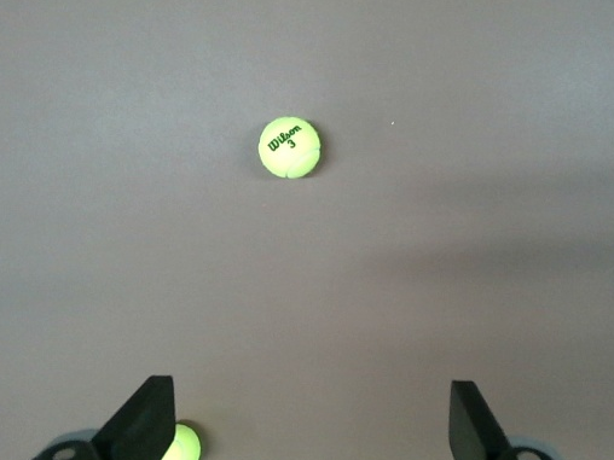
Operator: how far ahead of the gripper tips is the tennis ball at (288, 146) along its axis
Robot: Approximately 34.7 cm.
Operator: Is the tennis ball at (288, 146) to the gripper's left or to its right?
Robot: Left.
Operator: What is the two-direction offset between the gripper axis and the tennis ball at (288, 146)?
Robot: 4.8 cm left, 12.1 cm up.
